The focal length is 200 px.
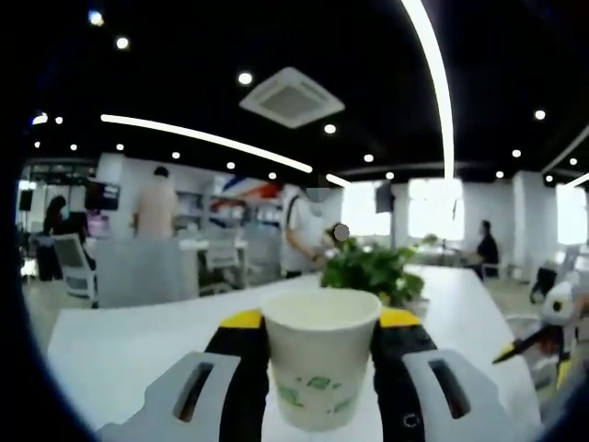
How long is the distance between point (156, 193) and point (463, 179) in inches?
246.58

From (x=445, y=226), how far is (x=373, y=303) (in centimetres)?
546.2

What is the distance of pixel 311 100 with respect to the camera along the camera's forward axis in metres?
1.889

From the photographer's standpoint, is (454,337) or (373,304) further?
(454,337)

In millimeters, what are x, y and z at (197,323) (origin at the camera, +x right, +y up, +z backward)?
(-393, -326, -512)

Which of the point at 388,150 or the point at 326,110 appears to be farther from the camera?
the point at 388,150

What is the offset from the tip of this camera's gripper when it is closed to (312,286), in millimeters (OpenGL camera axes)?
(-9, -288, -942)

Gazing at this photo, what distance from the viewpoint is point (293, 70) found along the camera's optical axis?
137.9 centimetres

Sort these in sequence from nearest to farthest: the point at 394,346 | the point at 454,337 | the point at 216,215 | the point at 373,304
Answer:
the point at 394,346 < the point at 373,304 < the point at 454,337 < the point at 216,215

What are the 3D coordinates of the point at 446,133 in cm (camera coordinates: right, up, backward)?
(192.5, 134.4, -214.3)

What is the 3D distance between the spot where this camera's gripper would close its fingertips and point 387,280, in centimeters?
49.8

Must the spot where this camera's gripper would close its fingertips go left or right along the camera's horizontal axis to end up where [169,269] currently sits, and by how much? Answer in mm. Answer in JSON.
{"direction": "left", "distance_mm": 621}

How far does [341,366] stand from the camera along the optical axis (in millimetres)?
75

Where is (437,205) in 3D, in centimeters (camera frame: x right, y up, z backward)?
(331.8, 55.4, -453.3)

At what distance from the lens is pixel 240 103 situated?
1881mm

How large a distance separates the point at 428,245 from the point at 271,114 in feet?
12.325

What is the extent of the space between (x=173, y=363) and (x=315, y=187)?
1.424 m

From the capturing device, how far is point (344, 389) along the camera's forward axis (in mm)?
74

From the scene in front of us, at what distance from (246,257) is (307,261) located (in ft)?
5.115

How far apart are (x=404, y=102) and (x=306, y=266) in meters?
2.572

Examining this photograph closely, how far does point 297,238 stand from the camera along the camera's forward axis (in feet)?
4.533

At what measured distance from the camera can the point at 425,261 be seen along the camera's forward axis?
281.6 centimetres

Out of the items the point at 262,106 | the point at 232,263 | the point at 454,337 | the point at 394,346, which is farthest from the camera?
the point at 232,263

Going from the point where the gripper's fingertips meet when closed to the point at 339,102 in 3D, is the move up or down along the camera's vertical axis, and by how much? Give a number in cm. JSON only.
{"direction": "up", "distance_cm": 144.6}

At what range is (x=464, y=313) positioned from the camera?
0.584m

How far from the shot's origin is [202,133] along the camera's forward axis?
103.96 inches

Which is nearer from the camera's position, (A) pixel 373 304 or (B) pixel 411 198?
(A) pixel 373 304
